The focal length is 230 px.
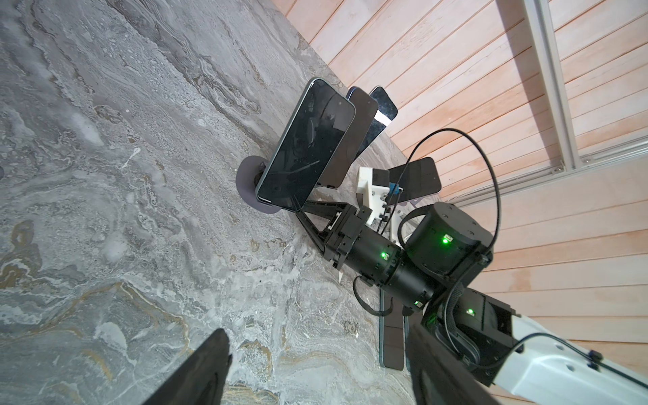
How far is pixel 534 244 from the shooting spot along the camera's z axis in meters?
0.707

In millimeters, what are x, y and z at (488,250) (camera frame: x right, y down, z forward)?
(167, 37, 221)

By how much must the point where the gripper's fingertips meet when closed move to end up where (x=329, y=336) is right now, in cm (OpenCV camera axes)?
(1.9, 13.0, 25.1)

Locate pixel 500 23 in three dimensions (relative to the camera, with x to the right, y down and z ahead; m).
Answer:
(0.390, -0.370, 0.484)

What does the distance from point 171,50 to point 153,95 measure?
7.9cm

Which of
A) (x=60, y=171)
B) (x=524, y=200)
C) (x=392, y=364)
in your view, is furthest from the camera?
(x=524, y=200)

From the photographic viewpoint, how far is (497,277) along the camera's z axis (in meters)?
0.741

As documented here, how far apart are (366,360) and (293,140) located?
35.4cm

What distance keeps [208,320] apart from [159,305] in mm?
49

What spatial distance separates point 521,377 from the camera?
0.703ft

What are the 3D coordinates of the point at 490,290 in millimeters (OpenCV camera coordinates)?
(567, 247, 741)

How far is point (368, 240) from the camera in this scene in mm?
283

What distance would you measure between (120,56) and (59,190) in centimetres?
16.0

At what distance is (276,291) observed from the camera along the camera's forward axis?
1.005 ft

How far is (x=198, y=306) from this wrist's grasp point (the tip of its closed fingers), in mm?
198

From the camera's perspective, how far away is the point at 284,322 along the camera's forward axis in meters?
0.302

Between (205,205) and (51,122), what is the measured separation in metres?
0.144

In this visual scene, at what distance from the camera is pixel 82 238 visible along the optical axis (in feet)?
0.644

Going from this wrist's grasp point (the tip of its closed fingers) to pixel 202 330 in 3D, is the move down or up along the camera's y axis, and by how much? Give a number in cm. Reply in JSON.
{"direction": "down", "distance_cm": 6.7}

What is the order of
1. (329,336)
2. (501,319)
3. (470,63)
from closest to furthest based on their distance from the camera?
1. (501,319)
2. (329,336)
3. (470,63)

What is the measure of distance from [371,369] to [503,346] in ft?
0.744

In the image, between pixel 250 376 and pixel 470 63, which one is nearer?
pixel 250 376

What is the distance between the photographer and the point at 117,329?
0.639ft

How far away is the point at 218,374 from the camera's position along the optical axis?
3.27 inches

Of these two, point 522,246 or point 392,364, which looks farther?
point 522,246

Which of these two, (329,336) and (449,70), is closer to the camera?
(329,336)

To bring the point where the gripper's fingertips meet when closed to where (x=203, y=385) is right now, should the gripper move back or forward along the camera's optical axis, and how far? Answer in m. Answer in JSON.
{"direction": "back", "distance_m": 0.021}
